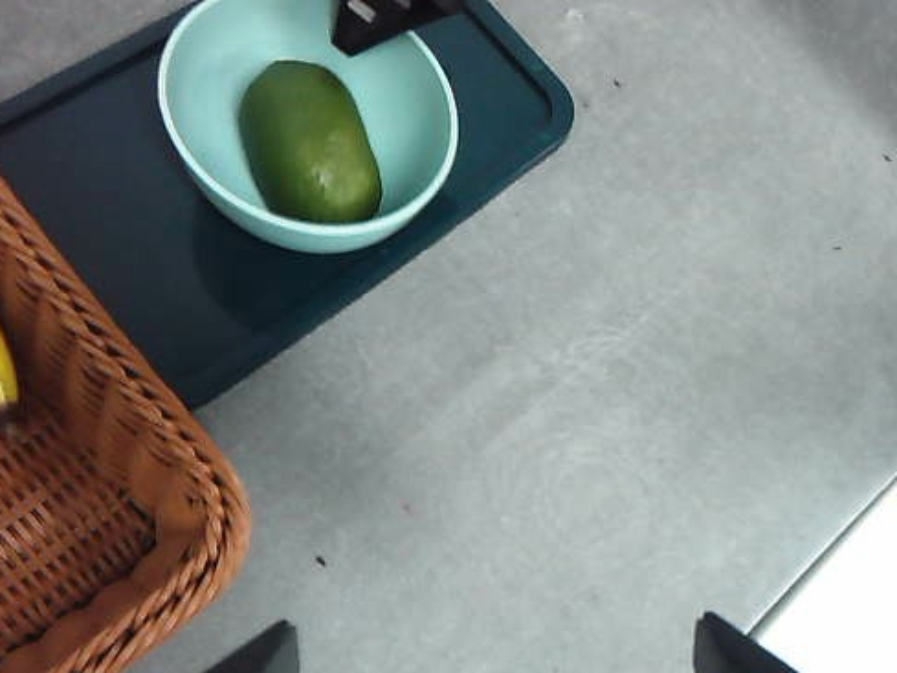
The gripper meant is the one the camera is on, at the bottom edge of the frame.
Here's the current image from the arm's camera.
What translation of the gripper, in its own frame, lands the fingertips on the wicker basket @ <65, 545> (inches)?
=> It's 6.8in left, 3.3in down and 7.5in forward in the gripper's frame.
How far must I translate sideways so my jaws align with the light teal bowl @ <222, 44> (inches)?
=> 4.8in left.
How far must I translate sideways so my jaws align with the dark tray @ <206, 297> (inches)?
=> 5.2in left.
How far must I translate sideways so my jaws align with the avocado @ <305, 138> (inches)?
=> 3.3in left.
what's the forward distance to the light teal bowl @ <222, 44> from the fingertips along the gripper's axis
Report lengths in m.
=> 0.298m in the pointing direction.
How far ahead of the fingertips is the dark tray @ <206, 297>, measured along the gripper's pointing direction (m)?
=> 0.270m more.
